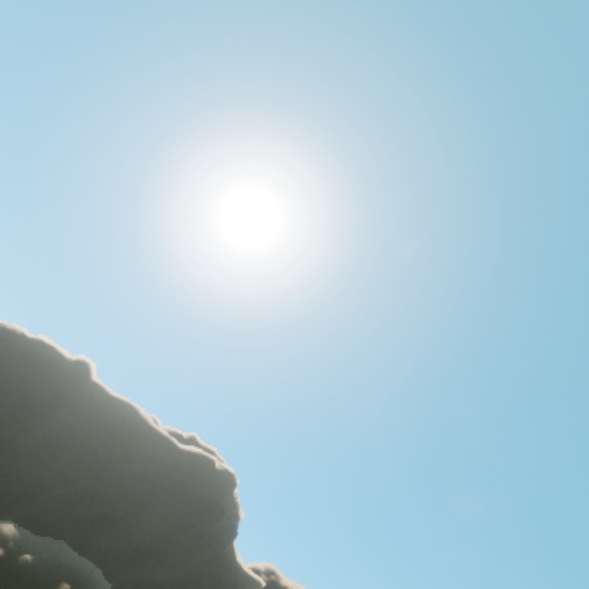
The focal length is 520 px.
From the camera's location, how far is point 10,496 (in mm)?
42300

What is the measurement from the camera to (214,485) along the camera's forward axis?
54.9m

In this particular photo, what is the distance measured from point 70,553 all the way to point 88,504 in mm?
12313

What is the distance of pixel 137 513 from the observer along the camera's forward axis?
46.1 metres

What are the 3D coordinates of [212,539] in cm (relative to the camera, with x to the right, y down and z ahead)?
(-910, 2732, 5329)

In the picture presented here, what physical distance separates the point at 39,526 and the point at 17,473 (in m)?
5.66

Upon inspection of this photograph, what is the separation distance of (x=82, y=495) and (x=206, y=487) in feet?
47.7

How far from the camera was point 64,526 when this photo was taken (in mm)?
42029

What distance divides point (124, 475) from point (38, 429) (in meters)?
9.80

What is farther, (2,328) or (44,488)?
(2,328)

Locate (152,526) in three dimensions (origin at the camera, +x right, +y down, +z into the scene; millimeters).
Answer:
(-14171, 23250, 47774)

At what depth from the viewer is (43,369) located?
51.0m

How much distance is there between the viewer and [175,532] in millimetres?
48654

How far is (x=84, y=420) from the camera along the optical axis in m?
49.8

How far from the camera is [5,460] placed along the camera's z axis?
147 ft

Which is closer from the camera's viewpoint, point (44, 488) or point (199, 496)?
point (44, 488)

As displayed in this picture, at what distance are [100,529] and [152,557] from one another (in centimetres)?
769

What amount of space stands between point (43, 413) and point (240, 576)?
3051 centimetres

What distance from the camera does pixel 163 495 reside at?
4798 centimetres

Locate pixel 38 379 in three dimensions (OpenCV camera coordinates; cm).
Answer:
(-2585, 893, 5024)
